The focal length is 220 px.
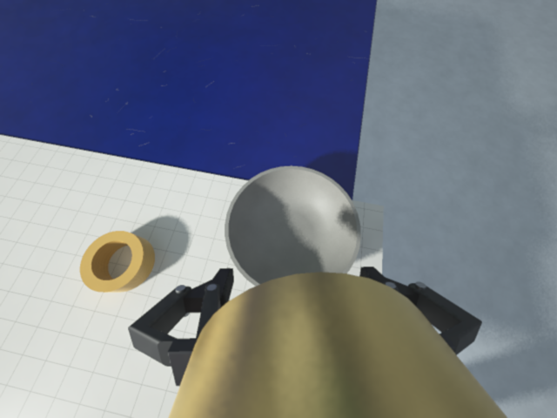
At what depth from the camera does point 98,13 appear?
326 mm

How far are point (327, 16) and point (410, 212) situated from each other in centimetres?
80.0

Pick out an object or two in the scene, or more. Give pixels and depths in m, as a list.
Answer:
- bowl [291, 225]: 0.204 m

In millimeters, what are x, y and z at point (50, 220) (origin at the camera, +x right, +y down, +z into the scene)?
(-219, 11, 207)

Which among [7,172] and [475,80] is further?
[475,80]

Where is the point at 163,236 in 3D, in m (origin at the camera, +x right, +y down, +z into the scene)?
(-0.108, 0.026, 0.203)

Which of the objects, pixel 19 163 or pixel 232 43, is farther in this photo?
pixel 232 43

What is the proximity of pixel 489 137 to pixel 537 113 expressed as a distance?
335 mm

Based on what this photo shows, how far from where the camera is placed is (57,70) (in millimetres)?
282

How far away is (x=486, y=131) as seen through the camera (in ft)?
3.46

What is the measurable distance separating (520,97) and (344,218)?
165.2 cm

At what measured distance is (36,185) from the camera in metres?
0.22

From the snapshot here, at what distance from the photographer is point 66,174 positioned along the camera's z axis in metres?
0.23

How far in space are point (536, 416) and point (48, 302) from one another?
1230 mm

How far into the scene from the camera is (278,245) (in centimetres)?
19.8

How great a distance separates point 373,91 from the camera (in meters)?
1.14

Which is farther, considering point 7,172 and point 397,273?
point 397,273

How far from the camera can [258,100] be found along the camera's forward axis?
10.57 inches
